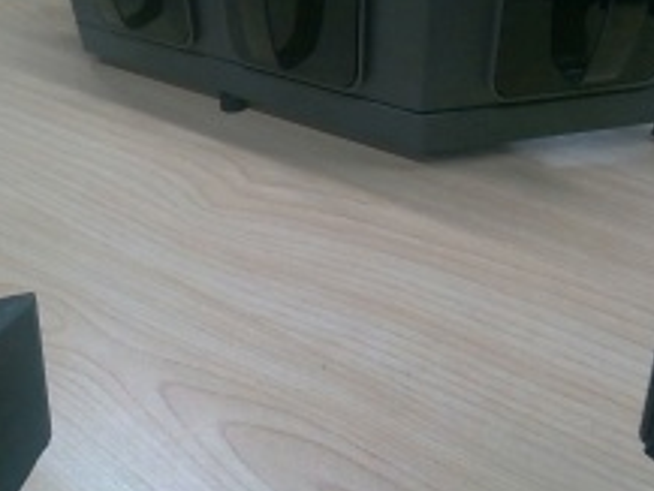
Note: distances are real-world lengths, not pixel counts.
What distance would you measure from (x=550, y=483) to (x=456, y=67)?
0.591 ft

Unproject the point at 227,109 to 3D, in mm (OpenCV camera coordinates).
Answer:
(-59, -79, 386)

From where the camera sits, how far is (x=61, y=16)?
1.764 ft

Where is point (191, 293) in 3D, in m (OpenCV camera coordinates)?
(-0.055, 0.020, 0.263)

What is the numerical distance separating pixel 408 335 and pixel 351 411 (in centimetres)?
4.0

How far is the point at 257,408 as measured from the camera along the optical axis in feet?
0.71

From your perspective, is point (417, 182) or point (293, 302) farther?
point (417, 182)

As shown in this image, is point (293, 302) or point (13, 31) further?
point (13, 31)

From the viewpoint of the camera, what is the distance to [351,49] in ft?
1.00

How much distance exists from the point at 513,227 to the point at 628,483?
0.12 m

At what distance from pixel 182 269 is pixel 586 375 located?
161mm

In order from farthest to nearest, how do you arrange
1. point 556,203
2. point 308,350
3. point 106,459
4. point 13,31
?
point 13,31, point 556,203, point 308,350, point 106,459

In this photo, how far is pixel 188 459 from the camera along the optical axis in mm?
202

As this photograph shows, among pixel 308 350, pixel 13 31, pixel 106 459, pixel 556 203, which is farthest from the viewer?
pixel 13 31

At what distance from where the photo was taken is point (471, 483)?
193 mm

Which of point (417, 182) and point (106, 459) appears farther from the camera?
point (417, 182)

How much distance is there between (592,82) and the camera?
31.0cm

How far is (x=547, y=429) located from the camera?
0.21 meters

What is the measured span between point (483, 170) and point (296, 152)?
9.5 cm

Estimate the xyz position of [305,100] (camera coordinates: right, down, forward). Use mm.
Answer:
(-12, -75, 348)

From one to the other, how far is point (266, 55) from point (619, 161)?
0.584 feet

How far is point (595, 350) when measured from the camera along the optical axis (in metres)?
0.23

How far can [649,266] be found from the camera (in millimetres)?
268
